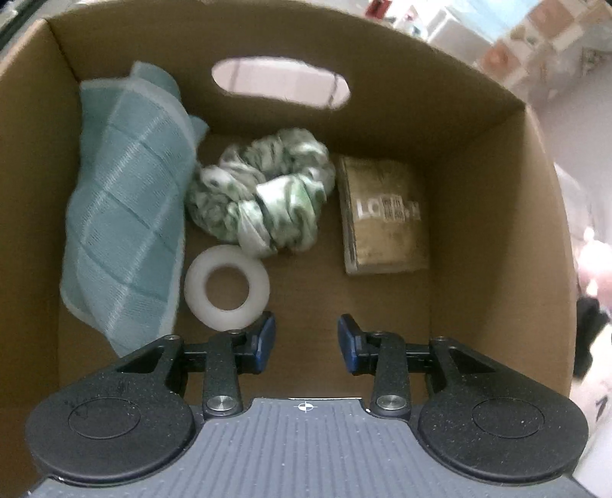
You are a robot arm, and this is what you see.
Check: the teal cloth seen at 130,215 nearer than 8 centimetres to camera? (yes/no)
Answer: No
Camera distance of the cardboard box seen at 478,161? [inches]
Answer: 6.1 inches
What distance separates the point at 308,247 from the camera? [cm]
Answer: 15.8 centimetres
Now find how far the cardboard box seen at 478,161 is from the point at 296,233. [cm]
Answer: 12.6 centimetres
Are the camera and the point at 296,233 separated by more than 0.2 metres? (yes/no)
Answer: No
